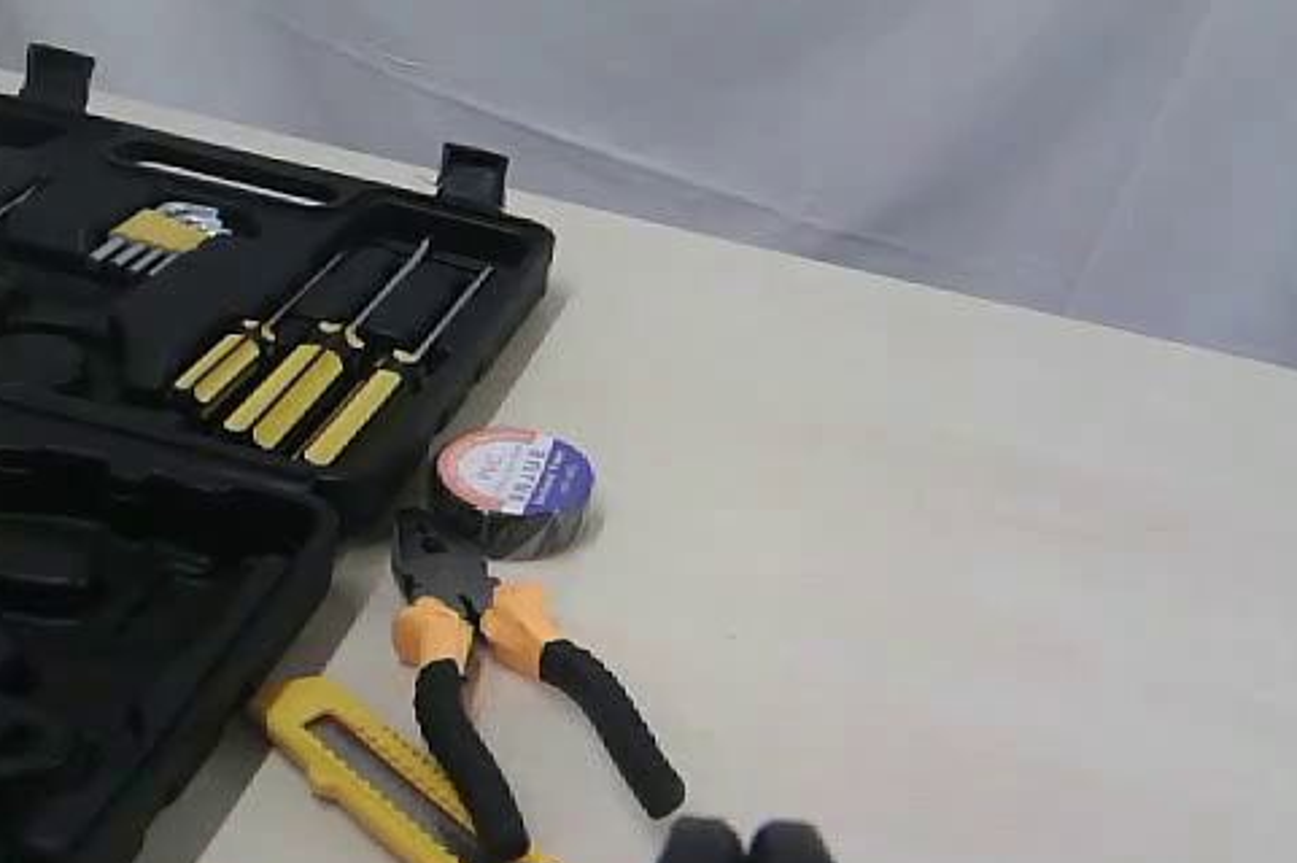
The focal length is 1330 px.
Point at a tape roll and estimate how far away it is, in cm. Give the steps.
Location: (513, 489)
Edges: (430, 493), (591, 493)
Size in the image = 591 - 430 = 161 px
Physical size ≈ 5.1 cm
Depth = focal length * physical size / size in the image = 1330 * 5.1 / 161 = 42.1 cm
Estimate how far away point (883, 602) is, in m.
0.443
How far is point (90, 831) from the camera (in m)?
0.285
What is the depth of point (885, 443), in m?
0.527
